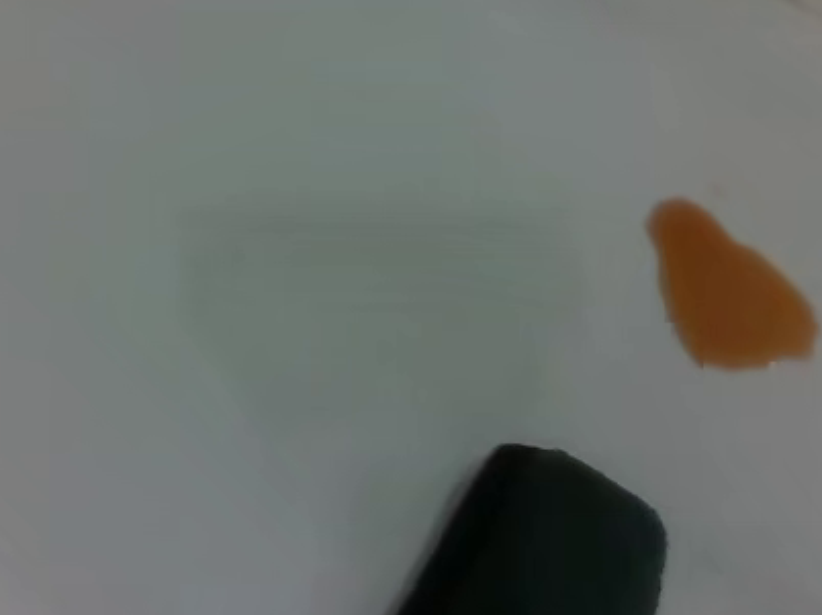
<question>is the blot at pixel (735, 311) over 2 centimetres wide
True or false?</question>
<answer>true</answer>
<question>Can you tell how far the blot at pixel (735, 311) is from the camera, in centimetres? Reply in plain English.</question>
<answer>The camera sees the blot at pixel (735, 311) at a depth of 32.4 centimetres.</answer>
